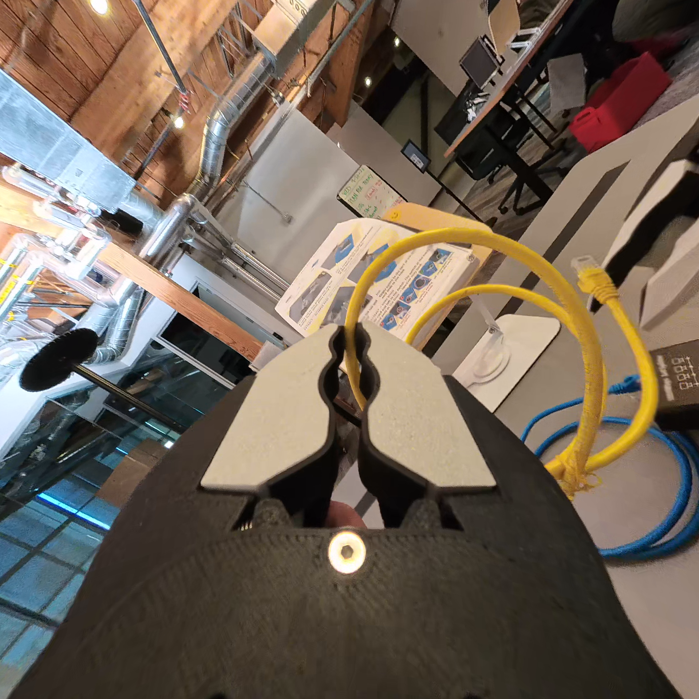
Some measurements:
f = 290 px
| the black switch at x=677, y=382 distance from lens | 259 mm |
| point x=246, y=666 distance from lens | 38 mm |
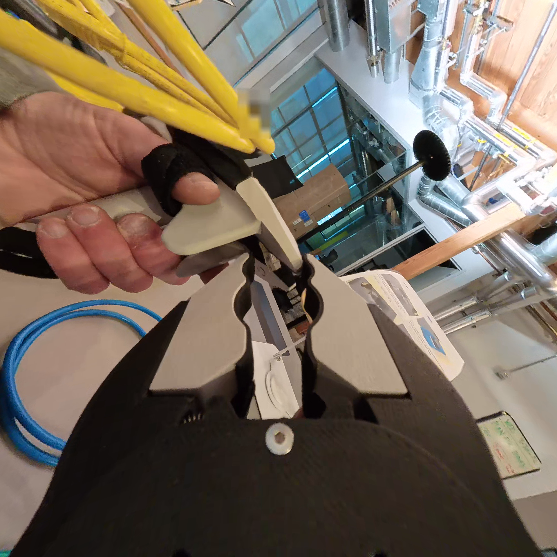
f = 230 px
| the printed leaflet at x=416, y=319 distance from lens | 558 mm |
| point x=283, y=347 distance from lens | 685 mm |
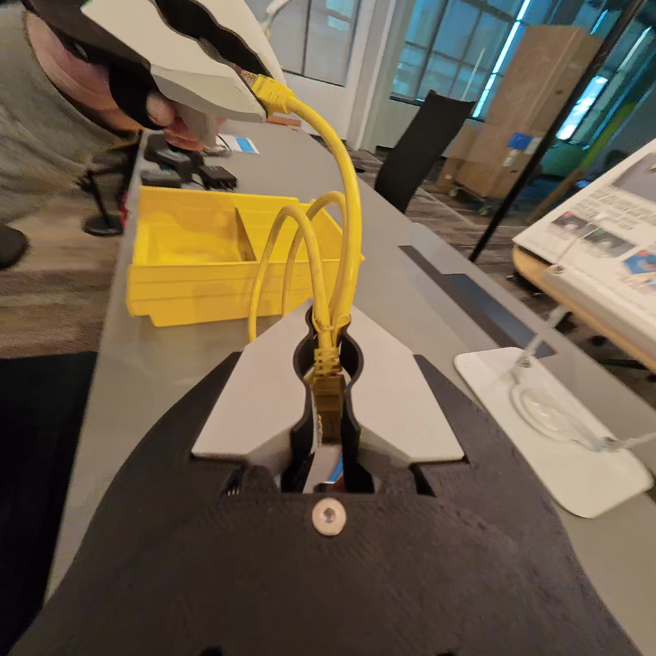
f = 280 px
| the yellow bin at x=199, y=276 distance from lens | 316 mm |
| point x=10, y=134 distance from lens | 197 mm |
